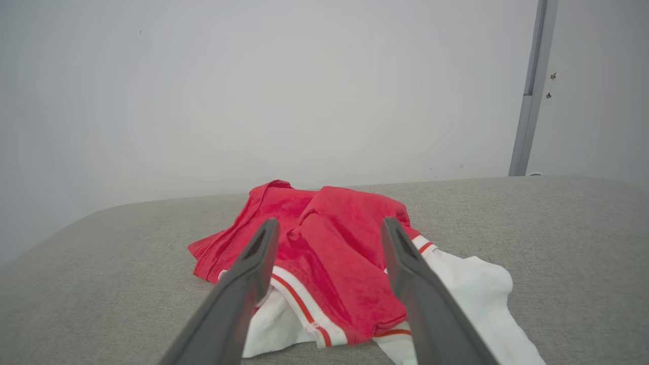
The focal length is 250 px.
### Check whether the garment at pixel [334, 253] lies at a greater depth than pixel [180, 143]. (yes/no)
No.

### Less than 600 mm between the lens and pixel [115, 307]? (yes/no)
Yes.

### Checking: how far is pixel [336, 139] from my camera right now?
558 mm.

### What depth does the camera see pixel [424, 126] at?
521 mm.

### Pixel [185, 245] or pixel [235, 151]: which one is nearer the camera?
Pixel [185, 245].

